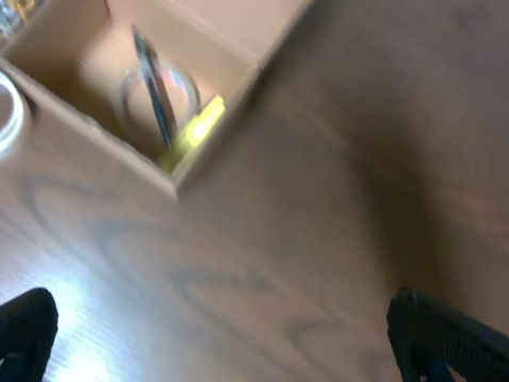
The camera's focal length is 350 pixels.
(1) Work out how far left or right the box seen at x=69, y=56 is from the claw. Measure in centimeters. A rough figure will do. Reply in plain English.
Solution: To line the gripper up with the box seen at x=69, y=56, it needs to move 17 cm to the left.
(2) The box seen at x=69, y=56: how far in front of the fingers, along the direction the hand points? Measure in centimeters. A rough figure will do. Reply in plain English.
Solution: Along the gripper's pointing direction, the box seen at x=69, y=56 lies ahead of the fingertips by 33 cm.
